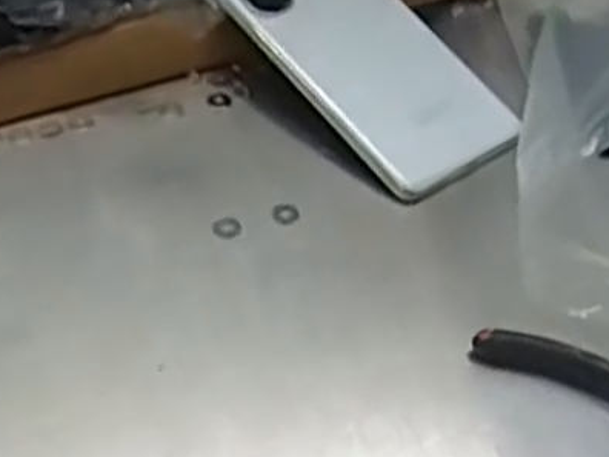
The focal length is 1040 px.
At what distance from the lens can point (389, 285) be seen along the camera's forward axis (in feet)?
1.325

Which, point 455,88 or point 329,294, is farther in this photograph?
point 455,88

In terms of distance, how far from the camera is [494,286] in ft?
1.300

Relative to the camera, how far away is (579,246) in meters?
0.408

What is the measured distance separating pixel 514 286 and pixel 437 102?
111 mm

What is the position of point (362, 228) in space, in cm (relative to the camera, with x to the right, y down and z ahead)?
(2.4, 0.0, 42.7)

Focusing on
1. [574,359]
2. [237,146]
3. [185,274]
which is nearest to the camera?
[574,359]

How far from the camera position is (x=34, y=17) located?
494mm

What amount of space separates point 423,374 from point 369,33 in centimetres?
18.4

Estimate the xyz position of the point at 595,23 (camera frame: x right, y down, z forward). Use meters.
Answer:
(0.148, -0.104, 0.528)

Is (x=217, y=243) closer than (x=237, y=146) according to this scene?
Yes

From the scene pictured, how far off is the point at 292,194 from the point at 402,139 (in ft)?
0.182

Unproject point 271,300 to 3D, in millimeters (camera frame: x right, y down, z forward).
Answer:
(-13, 28, 397)

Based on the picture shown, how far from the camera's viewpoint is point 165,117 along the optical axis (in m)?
0.475

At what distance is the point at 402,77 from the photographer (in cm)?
47.5

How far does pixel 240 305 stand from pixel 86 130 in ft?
0.417

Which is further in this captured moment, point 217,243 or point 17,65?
point 17,65

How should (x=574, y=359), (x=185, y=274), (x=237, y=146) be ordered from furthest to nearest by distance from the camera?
(x=237, y=146)
(x=185, y=274)
(x=574, y=359)

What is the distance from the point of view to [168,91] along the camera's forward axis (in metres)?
0.491

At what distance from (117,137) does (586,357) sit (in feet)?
0.738

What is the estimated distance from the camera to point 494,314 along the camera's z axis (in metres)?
0.384

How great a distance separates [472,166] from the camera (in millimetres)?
447

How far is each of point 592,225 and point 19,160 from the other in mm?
243
